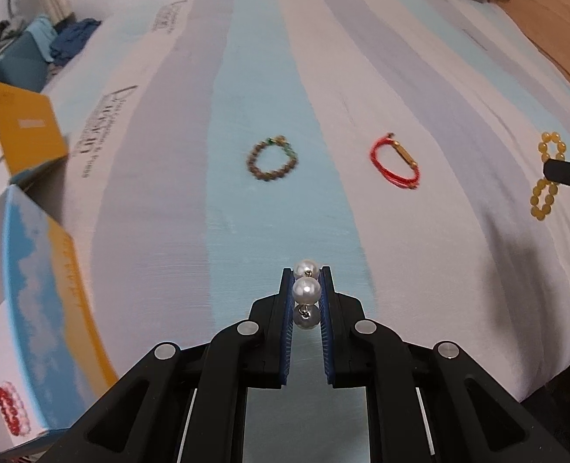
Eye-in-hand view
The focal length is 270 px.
How far away does the striped bed sheet at (264, 81) sit from the point where this was shot?
It's about 39.0 centimetres away.
what depth is the surface at (311, 309) at
Looks like 11.0 centimetres.
Could you check which is nearer to the camera, the surface at (361, 331) or the surface at (465, 172)?
The surface at (361, 331) is closer to the camera.
Camera-to-surface at (295, 243) range?
Somewhere near 25.0 centimetres.
Is the surface at (252, 224) more distant from the camera than 10 centimetres? Yes or no?
Yes.
